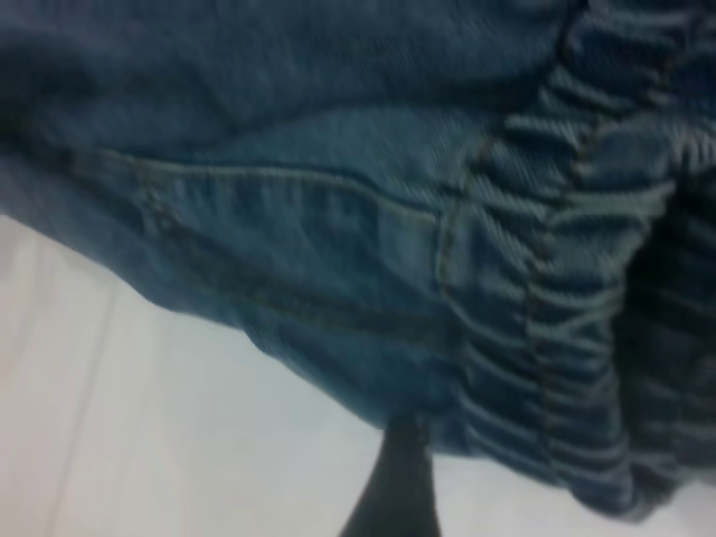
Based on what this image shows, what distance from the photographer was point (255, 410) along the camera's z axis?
28.3cm

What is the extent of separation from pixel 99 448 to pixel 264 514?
0.12m

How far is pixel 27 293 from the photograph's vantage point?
388 mm

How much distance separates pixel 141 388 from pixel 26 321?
0.11 meters

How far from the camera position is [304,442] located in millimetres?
268

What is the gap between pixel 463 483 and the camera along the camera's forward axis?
0.22 m

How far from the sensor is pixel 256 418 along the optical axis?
0.927 feet

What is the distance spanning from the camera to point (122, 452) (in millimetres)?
348

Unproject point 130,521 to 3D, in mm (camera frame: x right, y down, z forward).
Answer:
(-113, 126, 350)

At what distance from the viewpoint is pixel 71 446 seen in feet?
1.25

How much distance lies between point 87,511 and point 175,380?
0.397 ft

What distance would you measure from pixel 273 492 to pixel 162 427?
74mm

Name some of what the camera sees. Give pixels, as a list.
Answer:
- waistband (571, 324)

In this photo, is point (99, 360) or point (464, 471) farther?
point (99, 360)

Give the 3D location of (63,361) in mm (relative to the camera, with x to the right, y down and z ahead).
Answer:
(-157, 48, 373)

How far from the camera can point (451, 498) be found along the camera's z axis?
0.23 m

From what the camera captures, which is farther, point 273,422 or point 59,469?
point 59,469
